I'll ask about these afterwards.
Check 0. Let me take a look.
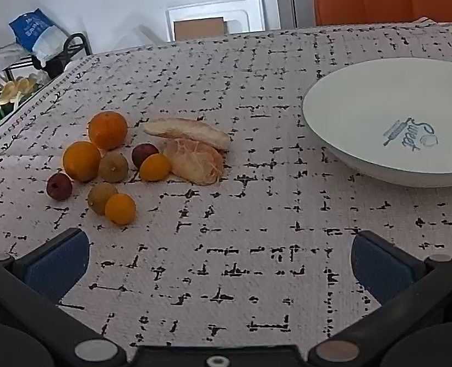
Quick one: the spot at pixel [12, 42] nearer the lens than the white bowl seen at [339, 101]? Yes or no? no
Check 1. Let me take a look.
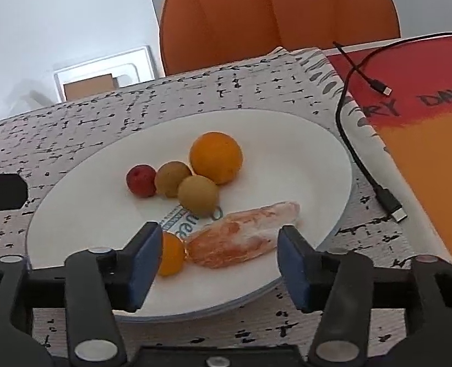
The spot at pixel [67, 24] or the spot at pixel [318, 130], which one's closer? the spot at pixel [318, 130]
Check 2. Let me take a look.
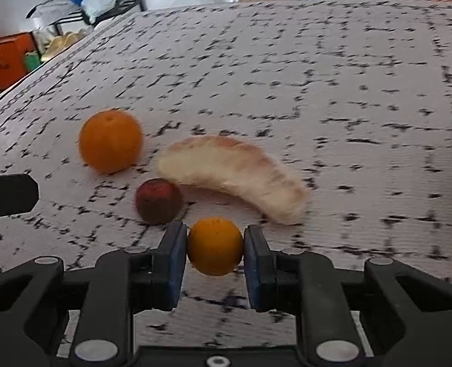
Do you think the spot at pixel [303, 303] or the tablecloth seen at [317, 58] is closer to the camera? the spot at pixel [303, 303]
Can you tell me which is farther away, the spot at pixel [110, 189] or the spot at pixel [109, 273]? the spot at pixel [110, 189]
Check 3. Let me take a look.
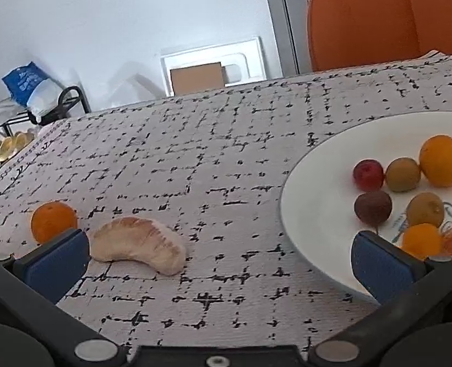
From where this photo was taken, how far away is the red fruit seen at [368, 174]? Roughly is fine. 29 centimetres
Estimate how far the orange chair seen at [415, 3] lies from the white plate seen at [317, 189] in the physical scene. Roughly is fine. 65 centimetres
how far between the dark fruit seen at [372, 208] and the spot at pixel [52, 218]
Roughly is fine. 25 centimetres
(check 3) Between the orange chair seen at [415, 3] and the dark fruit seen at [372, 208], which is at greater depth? the orange chair
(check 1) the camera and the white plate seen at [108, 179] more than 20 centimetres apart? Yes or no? yes
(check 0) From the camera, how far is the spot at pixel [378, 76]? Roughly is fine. 39 centimetres
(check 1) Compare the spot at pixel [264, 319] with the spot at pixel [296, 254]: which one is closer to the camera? the spot at pixel [296, 254]
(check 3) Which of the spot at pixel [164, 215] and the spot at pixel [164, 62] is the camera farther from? the spot at pixel [164, 62]
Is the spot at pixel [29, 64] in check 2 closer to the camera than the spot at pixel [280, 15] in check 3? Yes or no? no
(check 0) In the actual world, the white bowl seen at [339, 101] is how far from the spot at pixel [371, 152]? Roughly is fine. 7 centimetres
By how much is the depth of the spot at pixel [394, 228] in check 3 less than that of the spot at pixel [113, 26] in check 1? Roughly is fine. 139 centimetres
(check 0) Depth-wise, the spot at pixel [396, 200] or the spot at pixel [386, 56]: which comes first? the spot at pixel [396, 200]
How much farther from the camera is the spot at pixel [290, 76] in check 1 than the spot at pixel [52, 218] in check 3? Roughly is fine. 13 centimetres
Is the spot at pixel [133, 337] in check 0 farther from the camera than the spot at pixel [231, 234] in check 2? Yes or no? yes
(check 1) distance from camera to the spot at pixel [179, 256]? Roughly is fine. 23 centimetres
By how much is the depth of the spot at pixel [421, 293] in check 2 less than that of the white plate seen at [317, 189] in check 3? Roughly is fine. 21 centimetres
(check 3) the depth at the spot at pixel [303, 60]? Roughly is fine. 172 centimetres
